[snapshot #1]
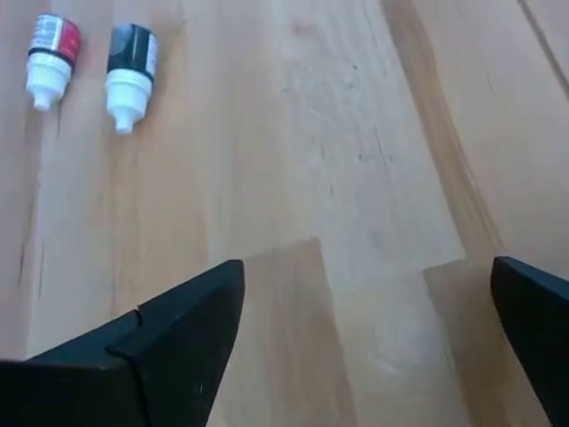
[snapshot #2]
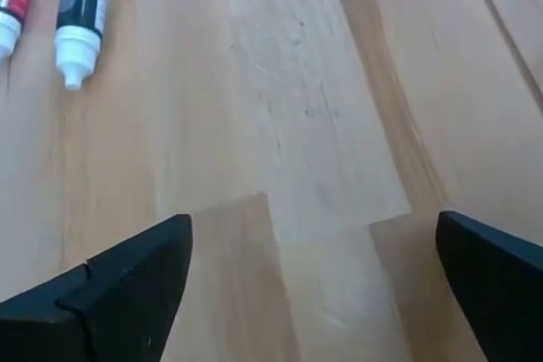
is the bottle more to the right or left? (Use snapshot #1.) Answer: Left
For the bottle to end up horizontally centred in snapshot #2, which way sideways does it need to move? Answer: Right
